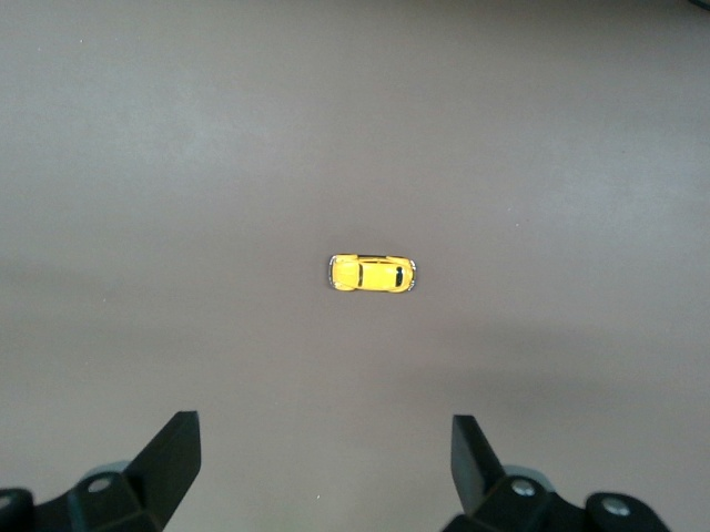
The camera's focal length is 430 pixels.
Measure the surface at 139,470 to the surface at 139,294, straight line. (in centimetres)
Answer:
Approx. 53.5 centimetres
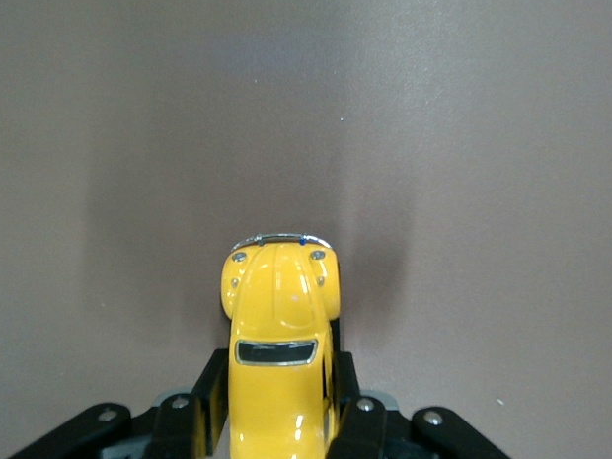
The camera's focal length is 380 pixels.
Measure the surface at 318,339 to the surface at 543,117, straight line. (in centimetres)
Answer:
Approx. 13.4 centimetres
